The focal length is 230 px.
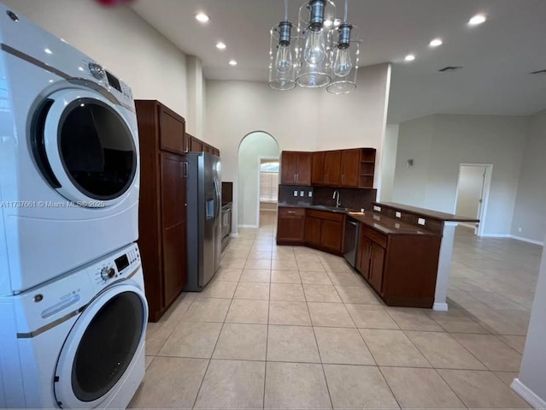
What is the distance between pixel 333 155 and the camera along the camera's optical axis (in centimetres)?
473

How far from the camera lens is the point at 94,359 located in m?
1.04

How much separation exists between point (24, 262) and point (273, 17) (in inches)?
140

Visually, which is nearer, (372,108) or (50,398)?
(50,398)

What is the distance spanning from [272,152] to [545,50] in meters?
5.41

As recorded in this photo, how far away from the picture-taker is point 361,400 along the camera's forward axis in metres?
1.53

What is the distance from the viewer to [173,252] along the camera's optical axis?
2.45m

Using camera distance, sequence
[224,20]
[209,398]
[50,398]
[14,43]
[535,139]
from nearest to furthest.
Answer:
1. [14,43]
2. [50,398]
3. [209,398]
4. [224,20]
5. [535,139]

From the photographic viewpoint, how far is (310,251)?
186 inches

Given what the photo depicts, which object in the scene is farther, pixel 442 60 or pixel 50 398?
pixel 442 60

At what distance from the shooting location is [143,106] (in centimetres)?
206

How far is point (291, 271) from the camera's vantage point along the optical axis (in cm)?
362

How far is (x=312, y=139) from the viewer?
5.32 meters

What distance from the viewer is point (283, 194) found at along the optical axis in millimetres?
5399

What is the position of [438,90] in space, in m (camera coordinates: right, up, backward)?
(3.73, 2.57, -5.10)

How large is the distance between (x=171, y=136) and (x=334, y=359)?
2.54m

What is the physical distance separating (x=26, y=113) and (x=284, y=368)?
2067 millimetres

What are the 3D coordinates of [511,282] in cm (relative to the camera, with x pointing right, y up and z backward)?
(372, -120, -354)

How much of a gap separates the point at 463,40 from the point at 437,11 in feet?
3.12

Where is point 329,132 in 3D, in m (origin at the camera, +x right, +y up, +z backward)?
(1.25, 1.61, -5.05)

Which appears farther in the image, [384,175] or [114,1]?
[384,175]

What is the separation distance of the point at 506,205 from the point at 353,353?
775 centimetres

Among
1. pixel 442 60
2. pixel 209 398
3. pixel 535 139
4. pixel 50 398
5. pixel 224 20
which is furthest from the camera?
pixel 535 139
